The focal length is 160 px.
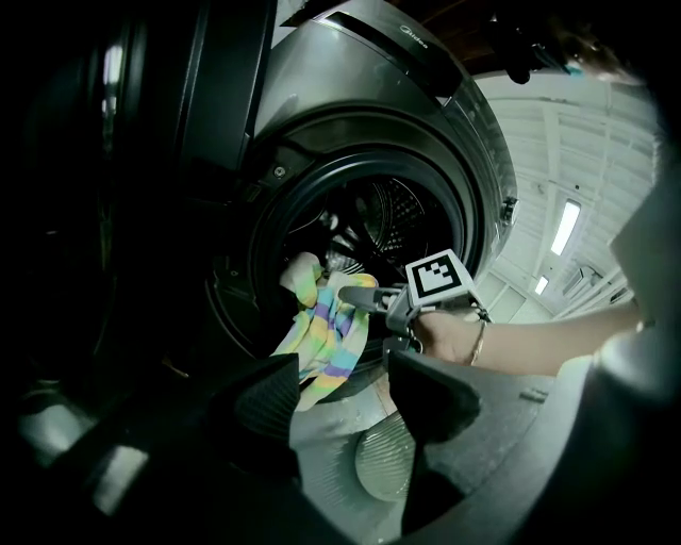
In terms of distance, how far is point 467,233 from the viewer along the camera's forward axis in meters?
0.249

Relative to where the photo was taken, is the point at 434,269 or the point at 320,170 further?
the point at 434,269

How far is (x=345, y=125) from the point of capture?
0.127 meters

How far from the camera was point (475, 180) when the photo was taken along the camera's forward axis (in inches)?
7.37

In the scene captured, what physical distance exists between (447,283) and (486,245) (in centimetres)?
21.7

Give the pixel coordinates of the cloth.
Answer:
(326, 330)

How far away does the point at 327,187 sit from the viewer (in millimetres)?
162

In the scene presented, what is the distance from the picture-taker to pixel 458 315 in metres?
0.165

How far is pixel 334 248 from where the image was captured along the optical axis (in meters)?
0.671

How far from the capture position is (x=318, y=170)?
0.487ft

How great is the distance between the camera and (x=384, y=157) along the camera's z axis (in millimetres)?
154

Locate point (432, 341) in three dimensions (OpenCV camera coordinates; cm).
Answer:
(10.3, 7.8, 16.3)

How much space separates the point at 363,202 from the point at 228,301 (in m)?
0.567

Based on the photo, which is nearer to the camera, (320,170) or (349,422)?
(320,170)

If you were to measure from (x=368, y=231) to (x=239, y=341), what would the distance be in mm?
594

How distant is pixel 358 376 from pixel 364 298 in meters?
0.302

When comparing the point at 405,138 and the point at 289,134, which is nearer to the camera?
the point at 289,134

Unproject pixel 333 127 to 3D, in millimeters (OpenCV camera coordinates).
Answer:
(-9, -145, 126)
